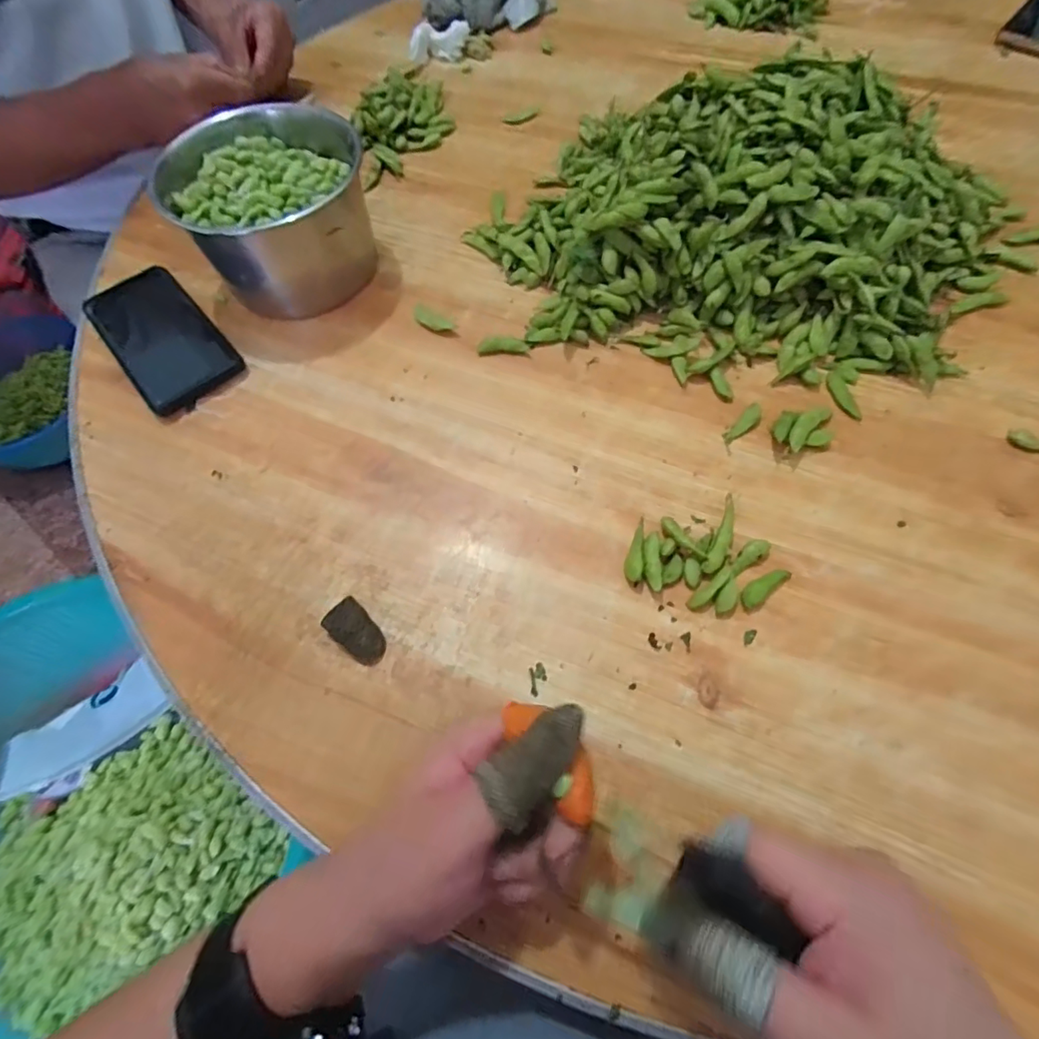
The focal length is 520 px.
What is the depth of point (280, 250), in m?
0.38
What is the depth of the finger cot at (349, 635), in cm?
31.7
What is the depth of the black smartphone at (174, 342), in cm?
43.1
